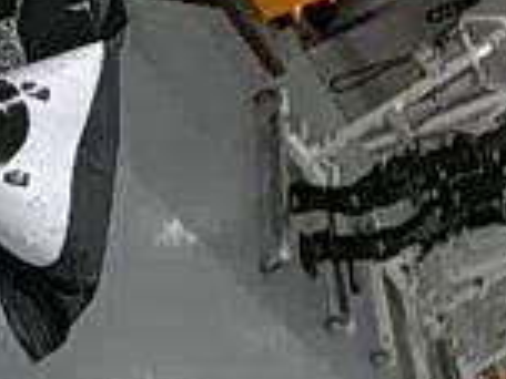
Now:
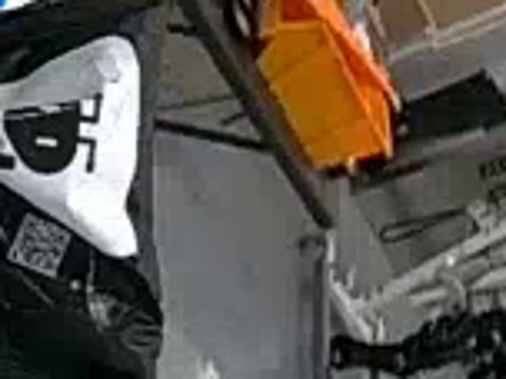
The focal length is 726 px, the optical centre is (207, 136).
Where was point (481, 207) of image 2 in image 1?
[427, 52]
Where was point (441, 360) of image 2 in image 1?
[391, 198]
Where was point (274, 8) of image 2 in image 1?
out of view
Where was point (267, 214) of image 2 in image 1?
[221, 73]
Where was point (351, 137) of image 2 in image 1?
out of view
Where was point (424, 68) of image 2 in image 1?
out of view
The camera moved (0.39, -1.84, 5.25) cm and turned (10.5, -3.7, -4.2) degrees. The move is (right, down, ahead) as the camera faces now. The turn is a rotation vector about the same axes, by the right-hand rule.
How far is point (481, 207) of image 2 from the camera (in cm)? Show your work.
In image 1: (427, 52)
Lens distortion: small
Without the rotation = (427, 52) rotated by (-10.5, 3.7, 4.2) degrees = (480, 203)
Disparity in y = 203 − 207 = -4 px, too small to triangulate
Depth by eye ≈ 348.1 cm
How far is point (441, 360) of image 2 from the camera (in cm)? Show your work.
In image 1: (391, 198)
Lens distortion: small
Without the rotation = (391, 198) rotated by (-10.5, 3.7, 4.2) degrees = (439, 354)
Disparity in y = 354 − 360 = -6 px, too small to triangulate
Depth by eye ≈ 285.6 cm
